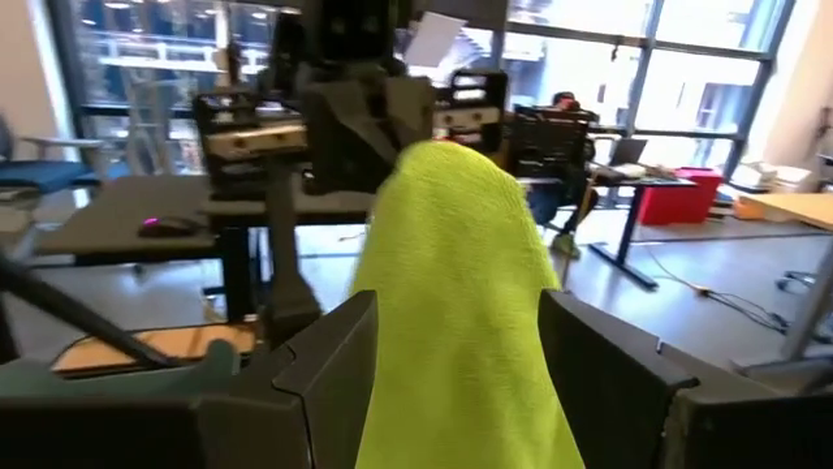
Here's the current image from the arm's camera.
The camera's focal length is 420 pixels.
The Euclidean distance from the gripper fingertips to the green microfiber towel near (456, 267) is 6.4 cm.
